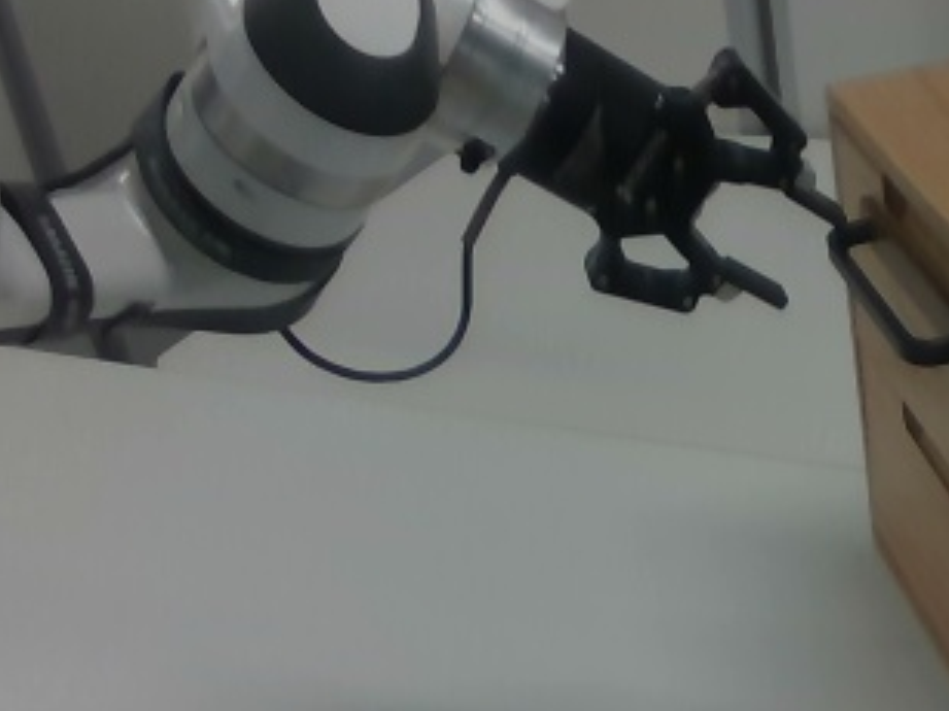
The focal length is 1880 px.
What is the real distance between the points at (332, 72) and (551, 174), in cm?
16.4
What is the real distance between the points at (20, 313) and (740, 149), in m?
0.373
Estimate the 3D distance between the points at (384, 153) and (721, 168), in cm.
20.7
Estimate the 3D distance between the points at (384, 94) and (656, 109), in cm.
18.5
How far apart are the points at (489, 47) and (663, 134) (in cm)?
10.6
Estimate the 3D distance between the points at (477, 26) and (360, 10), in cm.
8.9
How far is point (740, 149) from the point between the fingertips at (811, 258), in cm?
7.4
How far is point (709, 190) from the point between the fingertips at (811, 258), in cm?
7.5
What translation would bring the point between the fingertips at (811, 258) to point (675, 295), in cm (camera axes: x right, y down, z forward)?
-7.2, 2.2, -1.7
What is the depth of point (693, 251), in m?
0.965
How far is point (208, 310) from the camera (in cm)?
84.2
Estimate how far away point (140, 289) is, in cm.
80.7
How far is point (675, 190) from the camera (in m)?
0.950
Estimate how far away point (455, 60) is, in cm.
86.0
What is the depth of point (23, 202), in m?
0.778
